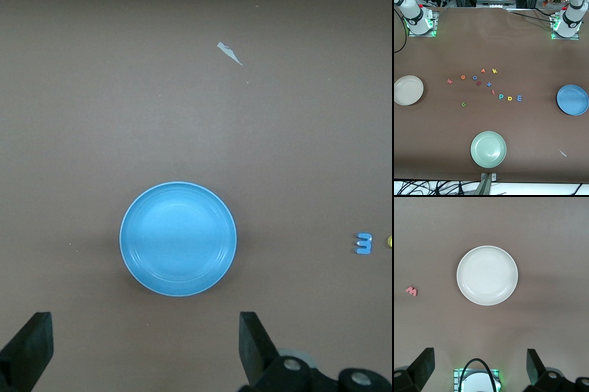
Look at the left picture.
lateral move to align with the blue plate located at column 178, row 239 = 0.030 m right
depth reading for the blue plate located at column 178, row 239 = 0.552 m
